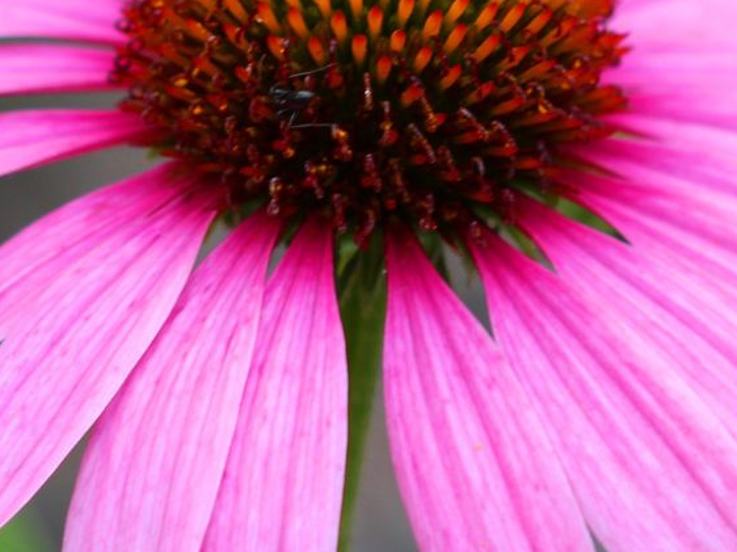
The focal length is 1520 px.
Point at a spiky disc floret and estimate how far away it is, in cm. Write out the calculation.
Location: (373, 28)
Edge pixels: (126, 17), (619, 38)
Size in the image = sqrt((619 - 126)**2 + (38 - 17)**2) = 493 px
True size ~ 3.3 cm
Distance from the camera = focal length * true size / size in the image = 1520 * 3.3 / 493 = 10.2 cm
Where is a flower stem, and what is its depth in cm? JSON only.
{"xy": [361, 403], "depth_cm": 9.3}
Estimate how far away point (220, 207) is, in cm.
9.8
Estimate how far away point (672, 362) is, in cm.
8.6
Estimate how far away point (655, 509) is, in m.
0.08
